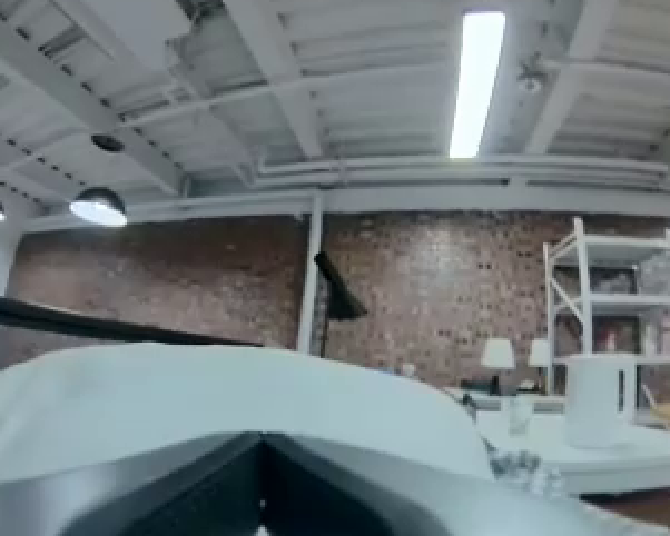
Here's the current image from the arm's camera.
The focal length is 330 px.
How much is the distance from the brick wall at (437, 285) to the strip light at (477, 85) (m)? No need to be exact.
It comes to 1.8m.
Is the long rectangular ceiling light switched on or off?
The long ceiling light is switched on.
please estimate depth for the strip light at (477, 85)
(Unit: m) No need to be exact.
1.7m.
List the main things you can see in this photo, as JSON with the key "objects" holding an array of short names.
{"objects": ["brick wall", "white ceiling with beams and pipes", "long ceiling light", "round hanging lamp", "white shelving unit", "small lamps with white shades", "white pitcher-like container", "white table", "large white rounded surface", "black cone-shaped object", "dark gripper parts"]}
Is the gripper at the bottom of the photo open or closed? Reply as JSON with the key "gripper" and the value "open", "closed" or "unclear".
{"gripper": "unclear"}
